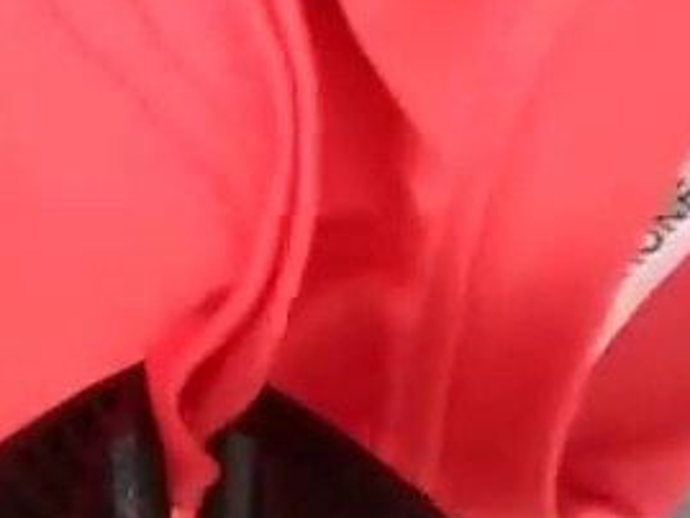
What's the distance between the surface at (x=209, y=14) and the surface at (x=229, y=242) in metres? Number only. Answer: 0.024
Give the 3D distance separating the surface at (x=668, y=296) and the surface at (x=321, y=183). (in metres) Number only. Answer: 0.039
Tell me how far into the scene the surface at (x=229, y=242) sits, measured from the camera. (in metres) Number only. Answer: 0.120
Would you say the surface at (x=209, y=14) sits under 0.2m away from the camera? Answer: Yes
Depth reading at the surface at (x=170, y=226) in metres? Number only. Answer: 0.119
Let me check the distance from the surface at (x=170, y=226) to the surface at (x=29, y=139). (in metres) Number only. Answer: 0.017
What's the distance from my viewpoint to the surface at (x=668, y=296) in metres? Number only. Answer: 0.125
